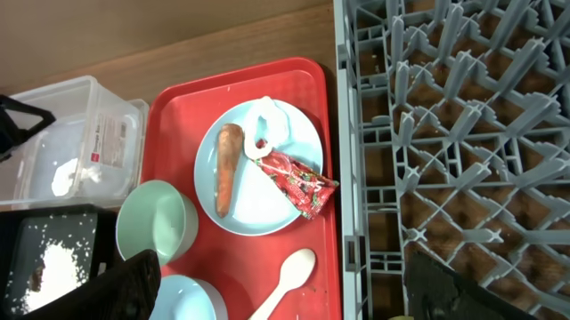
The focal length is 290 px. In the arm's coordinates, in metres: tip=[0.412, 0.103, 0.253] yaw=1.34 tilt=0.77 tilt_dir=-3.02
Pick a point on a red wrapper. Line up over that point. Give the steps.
Red wrapper: pixel (307, 188)
Spot straight below the gripper: (343, 252)
Error right in the image ≈ -0.047 m
Error up in the image ≈ 0.070 m
Image right, in the arm's axes = (cos(yaw), sin(yaw)) = (cos(1.34), sin(1.34)) = (0.229, 0.973)
Image up, in the arm's axes = (-sin(yaw), cos(yaw)) = (-0.973, 0.229)
Move = error right · image right + error up · image up = -0.047 · (0.229, 0.973) + 0.070 · (-0.973, 0.229) = (-0.079, -0.030) m
Target = tip + move = (0.412, 0.103) + (-0.079, -0.030) = (0.333, 0.073) m
Distance to move = √((-0.079)² + (-0.030)²) = 0.085 m
Lined up before moving (within 0.02 m)? 0.085 ≥ 0.02, so no
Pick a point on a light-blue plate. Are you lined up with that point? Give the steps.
Light-blue plate: pixel (262, 213)
Spot straight below the gripper: (343, 252)
Error right in the image ≈ -0.115 m
Error up in the image ≈ 0.045 m
Image right, in the arm's axes = (cos(yaw), sin(yaw)) = (cos(1.34), sin(1.34)) = (0.229, 0.973)
Image up, in the arm's axes = (-sin(yaw), cos(yaw)) = (-0.973, 0.229)
Move = error right · image right + error up · image up = -0.115 · (0.229, 0.973) + 0.045 · (-0.973, 0.229) = (-0.070, -0.102) m
Target = tip + move = (0.412, 0.103) + (-0.070, -0.102) = (0.342, 0.001) m
Distance to move = √((-0.070)² + (-0.102)²) = 0.124 m
Lined up (within 0.02 m)? 0.124 ≥ 0.02, so no
